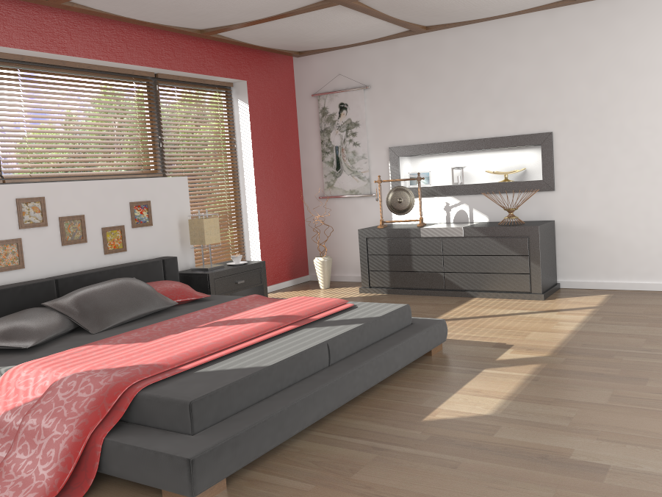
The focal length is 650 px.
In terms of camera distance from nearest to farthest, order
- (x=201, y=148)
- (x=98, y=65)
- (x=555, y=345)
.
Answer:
(x=555, y=345)
(x=98, y=65)
(x=201, y=148)

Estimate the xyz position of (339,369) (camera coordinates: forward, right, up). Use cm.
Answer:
(311, 4, -58)

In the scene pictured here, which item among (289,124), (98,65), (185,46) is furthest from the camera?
(289,124)

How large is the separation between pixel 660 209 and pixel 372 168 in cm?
268

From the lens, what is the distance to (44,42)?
4550 millimetres

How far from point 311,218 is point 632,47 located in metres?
3.52

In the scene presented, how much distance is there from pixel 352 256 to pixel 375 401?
3742 millimetres

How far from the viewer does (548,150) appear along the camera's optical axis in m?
5.62

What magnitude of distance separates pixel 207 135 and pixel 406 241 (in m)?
2.12

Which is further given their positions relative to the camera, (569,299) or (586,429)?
(569,299)

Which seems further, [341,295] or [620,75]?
[341,295]

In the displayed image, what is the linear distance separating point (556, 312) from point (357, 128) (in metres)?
2.86

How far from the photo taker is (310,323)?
11.8ft

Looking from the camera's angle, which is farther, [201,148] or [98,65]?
[201,148]

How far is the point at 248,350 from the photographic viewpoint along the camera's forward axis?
3.12 m

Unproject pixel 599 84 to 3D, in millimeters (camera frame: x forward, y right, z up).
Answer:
(5346, 2229, 1358)

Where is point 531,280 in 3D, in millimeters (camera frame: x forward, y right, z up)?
(5300, 1642, -262)

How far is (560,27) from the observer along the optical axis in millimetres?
5450

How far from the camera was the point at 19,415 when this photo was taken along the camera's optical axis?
2.73 metres

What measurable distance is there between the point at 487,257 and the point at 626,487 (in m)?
3.40

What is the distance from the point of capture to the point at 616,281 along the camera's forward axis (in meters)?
5.47

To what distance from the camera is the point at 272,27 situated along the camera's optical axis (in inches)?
208

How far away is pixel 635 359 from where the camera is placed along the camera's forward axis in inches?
139
